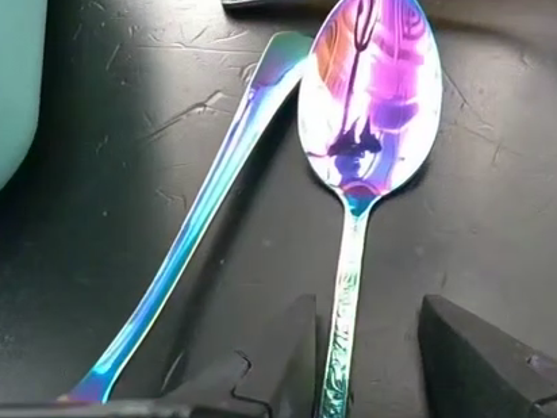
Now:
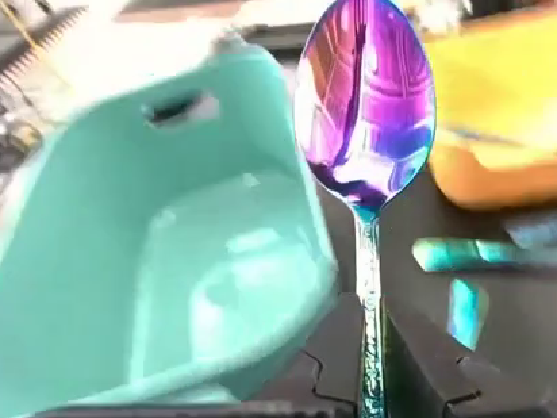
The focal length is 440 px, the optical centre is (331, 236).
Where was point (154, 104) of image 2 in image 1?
out of view
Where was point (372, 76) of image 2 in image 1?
moved
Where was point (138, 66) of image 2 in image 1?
out of view
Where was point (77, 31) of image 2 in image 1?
out of view
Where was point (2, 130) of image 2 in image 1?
out of view
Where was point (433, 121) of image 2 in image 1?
moved
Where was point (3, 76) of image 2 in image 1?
out of view
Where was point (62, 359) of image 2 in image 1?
out of view
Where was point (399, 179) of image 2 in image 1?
moved
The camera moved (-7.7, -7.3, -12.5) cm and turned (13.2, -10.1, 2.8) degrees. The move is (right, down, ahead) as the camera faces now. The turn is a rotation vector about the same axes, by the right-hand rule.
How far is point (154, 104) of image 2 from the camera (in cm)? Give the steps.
In image 1: out of view, so can't triangulate
Depth ≈ 35.7 cm
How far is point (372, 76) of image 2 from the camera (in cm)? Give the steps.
In image 1: it moved, so can't triangulate
Depth ≈ 11.0 cm
